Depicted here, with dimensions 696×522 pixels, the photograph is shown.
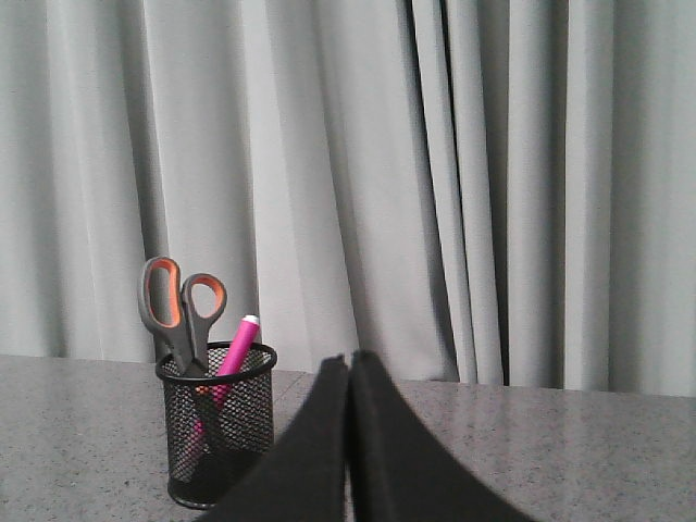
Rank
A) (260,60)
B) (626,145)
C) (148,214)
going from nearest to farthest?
(626,145) → (260,60) → (148,214)

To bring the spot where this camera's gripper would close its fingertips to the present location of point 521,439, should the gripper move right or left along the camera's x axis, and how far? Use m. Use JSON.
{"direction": "right", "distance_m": 0.150}

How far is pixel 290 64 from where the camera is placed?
615 mm

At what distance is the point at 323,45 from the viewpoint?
0.647 metres

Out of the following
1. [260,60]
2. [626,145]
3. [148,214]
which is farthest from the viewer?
[148,214]

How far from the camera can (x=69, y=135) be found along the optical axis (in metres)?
0.745

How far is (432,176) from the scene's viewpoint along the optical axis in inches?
24.27

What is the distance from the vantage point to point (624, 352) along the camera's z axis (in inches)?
23.80

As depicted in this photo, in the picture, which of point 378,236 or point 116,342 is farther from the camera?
point 116,342

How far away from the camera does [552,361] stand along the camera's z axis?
2.055 ft

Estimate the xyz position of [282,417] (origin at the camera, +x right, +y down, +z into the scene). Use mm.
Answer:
(-71, 169, 542)

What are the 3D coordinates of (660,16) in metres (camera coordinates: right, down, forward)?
(0.314, -0.237, 0.547)

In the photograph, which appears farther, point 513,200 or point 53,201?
point 53,201

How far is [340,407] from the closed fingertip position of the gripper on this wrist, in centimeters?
3.0

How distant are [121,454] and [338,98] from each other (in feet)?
1.470

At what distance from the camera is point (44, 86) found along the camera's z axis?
0.749m

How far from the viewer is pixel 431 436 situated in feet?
0.260

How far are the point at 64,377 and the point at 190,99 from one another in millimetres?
384

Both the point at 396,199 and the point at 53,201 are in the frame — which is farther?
the point at 53,201

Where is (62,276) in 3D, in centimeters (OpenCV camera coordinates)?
(-42.0, 3.9, 77.9)

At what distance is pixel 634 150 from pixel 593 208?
7.8 cm

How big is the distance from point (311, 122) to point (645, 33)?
36.6 centimetres

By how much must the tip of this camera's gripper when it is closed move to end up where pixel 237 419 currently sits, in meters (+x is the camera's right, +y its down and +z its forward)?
(-0.085, 0.092, 0.275)

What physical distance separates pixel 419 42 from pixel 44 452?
549 millimetres

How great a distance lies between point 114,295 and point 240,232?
190mm

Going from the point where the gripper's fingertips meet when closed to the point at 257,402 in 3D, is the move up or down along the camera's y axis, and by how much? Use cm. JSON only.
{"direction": "down", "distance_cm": 8.3}

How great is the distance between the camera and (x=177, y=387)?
382 mm
